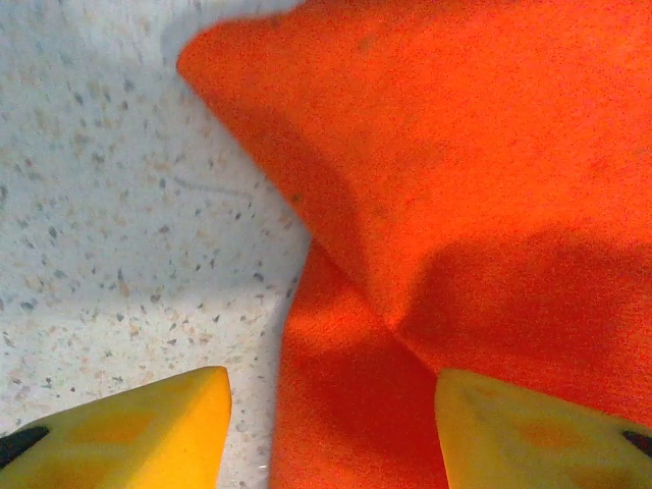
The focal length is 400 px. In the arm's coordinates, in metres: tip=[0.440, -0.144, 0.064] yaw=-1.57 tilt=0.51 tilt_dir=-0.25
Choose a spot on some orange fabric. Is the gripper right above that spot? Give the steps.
Orange fabric: at (458, 147)
Going straight down, the gripper lands at: (316, 349)
Gap right in the picture ≈ 0.040 m
Gap up in the picture ≈ 0.063 m
Picture right, in the arm's axes = (cos(yaw), sin(yaw)) = (cos(-1.57), sin(-1.57)) = (0.001, -1.000)
Picture up, in the arm's axes = (-sin(yaw), cos(yaw)) = (1.000, 0.001)
Move = gap right * picture right + gap up * picture up = 0.040 * (0.001, -1.000) + 0.063 * (1.000, 0.001) = (0.063, -0.040) m
New position = tip + move = (0.440, -0.144) + (0.063, -0.040) = (0.503, -0.184) m
Distance to move = sqrt(0.063^2 + (-0.040)^2) = 0.075 m
Lined up (within 0.02 m)? 0.075 >= 0.02, so no
